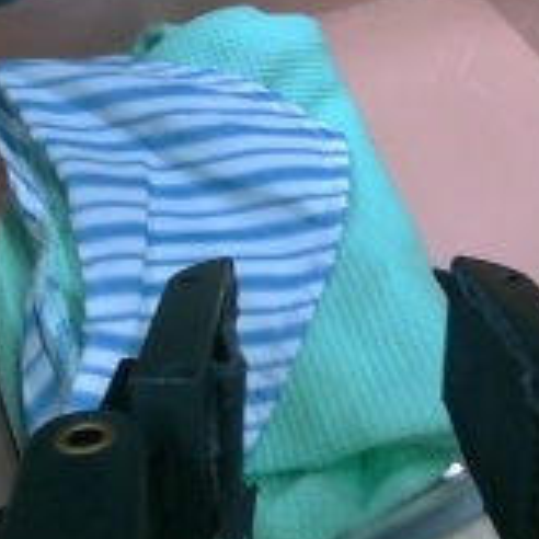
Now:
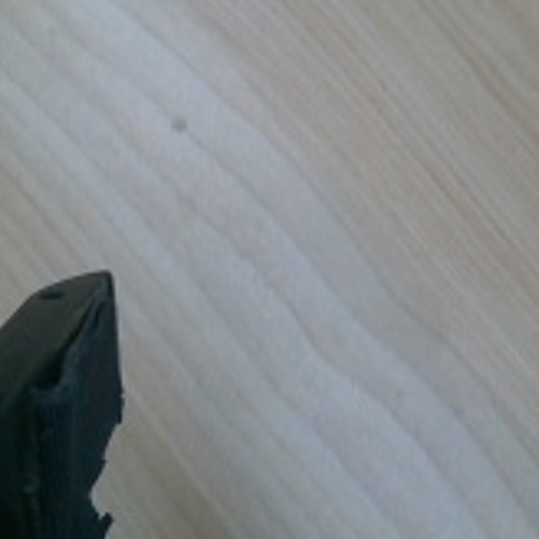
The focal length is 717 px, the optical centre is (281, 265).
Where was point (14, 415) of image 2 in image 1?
on the gripper
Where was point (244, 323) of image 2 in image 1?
out of view
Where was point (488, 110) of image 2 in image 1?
out of view
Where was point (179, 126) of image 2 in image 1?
out of view
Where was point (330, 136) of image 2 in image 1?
out of view
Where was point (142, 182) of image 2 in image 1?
out of view
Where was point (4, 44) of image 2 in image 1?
out of view
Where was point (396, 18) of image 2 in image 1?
out of view
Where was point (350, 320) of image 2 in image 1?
out of view
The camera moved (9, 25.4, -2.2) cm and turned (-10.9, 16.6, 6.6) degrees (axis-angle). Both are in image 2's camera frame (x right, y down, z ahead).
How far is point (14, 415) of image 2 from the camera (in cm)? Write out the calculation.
In image 1: it moves with the camera, so can't triangulate
Depth by eye: about 6.5 cm
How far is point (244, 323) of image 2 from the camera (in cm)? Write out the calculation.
In image 1: out of view, so can't triangulate
Depth by eye: about 18.0 cm
